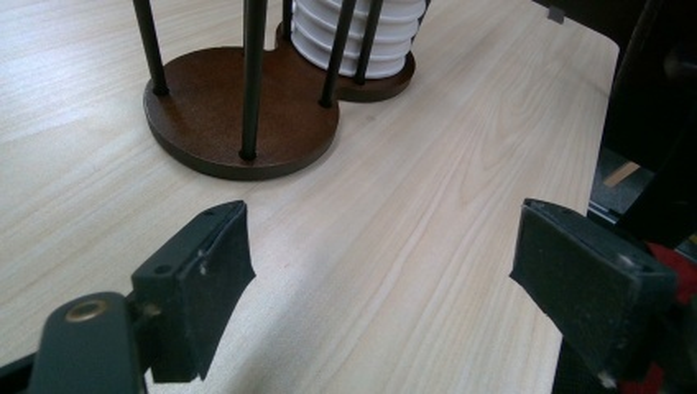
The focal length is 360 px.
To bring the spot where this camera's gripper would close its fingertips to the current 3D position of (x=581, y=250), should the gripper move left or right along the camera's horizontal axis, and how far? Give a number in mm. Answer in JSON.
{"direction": "right", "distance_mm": 34}

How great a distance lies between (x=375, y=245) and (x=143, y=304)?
12.4 centimetres

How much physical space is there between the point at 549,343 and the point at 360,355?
9.4cm

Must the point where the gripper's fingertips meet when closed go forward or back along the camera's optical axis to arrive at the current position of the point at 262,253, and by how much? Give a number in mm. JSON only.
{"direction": "forward", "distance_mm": 49}

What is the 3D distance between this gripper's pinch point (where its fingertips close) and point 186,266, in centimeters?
6.1

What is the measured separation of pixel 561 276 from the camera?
0.072 meters

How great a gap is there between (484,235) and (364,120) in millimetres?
105

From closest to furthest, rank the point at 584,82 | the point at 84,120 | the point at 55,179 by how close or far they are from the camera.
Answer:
the point at 55,179 < the point at 84,120 < the point at 584,82

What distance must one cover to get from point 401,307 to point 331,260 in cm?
3.9

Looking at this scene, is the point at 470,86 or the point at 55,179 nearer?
the point at 55,179

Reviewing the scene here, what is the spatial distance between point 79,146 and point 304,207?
0.113m

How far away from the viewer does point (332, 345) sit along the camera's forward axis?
146 mm

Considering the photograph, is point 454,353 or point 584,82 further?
point 584,82

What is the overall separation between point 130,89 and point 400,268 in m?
0.181

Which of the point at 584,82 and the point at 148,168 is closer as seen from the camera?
the point at 148,168

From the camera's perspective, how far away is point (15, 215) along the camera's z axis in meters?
0.147

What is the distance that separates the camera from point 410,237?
0.188 meters

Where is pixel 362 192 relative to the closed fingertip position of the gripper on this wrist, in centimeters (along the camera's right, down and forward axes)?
(-0.2, -1.0, 8.5)

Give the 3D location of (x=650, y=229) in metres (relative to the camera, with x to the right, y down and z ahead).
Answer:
(0.362, 0.038, 0.425)

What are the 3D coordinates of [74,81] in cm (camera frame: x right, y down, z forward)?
(-15.2, -6.5, 19.7)

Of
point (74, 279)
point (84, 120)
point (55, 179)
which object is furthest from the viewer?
point (84, 120)

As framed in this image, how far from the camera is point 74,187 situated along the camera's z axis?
0.160m

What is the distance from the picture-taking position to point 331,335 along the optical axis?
5.82 inches

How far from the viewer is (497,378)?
0.503 ft

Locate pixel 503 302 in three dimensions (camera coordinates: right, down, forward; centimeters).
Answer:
(7.7, 5.3, 17.8)

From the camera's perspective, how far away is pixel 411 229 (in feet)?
0.629

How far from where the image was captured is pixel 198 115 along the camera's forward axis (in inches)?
7.42
